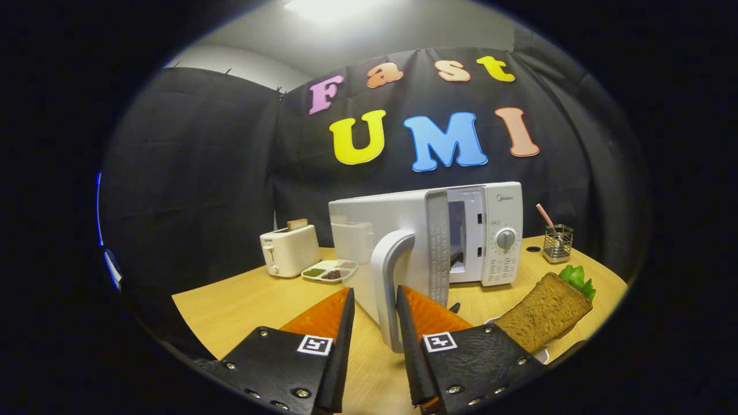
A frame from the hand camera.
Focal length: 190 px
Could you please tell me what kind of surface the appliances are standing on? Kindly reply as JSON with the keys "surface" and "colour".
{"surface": "table", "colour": "light wood"}
The white microwave seen at <500, 199> or pixel <375, 186>, which one's closer?
the white microwave seen at <500, 199>
Work out which of the wooden table seen at <230, 306> and the white toaster seen at <288, 250> is closer to the camera.
the wooden table
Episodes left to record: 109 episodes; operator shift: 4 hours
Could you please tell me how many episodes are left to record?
There are 109 episodes left to record.
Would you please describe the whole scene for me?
A two-fingered gripper with black and orange parts reaches toward a white microwave whose door is open. A toaster, a divided tray of small items, a sandwich-like item with green leaves and a mesh holder are also on the table. Behind them, colourful letters spelling "Fast UMI" hang on a dark curtain.
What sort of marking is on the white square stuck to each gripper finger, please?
A black-and-white square marker pattern
